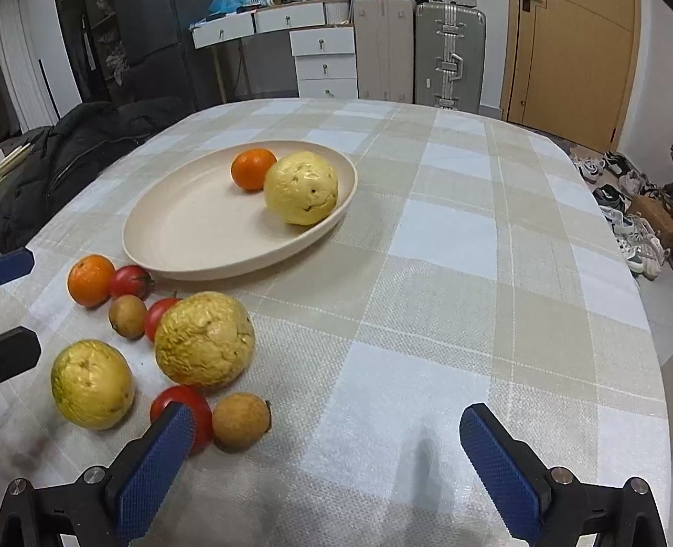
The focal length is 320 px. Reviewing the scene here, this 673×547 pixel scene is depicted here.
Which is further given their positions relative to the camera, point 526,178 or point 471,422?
point 526,178

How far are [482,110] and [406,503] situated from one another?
2919 millimetres

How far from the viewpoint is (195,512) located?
0.351 feet

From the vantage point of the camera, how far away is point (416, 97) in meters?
1.76

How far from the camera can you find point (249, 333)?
149mm

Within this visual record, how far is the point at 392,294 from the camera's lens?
7.79 inches

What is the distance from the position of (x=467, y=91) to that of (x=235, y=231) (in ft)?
6.39

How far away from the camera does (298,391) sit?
153 mm

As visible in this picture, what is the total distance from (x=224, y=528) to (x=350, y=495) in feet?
0.20

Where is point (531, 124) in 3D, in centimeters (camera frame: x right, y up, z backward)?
(169.1, 137.0, -224.1)

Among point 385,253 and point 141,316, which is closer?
point 141,316

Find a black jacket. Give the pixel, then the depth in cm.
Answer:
(77, 165), 56.7 cm

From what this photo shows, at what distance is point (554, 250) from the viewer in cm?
23.1

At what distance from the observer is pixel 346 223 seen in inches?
9.93

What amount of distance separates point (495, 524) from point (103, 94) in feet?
12.75

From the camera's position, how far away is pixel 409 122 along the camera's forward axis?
1.455 ft

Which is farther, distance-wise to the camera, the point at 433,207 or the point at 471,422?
the point at 433,207

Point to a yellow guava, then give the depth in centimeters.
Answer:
(301,187), 21.7 centimeters

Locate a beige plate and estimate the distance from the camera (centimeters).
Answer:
(177, 228), 25.9 centimeters

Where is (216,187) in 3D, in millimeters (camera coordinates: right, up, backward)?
(-119, 89, -302)
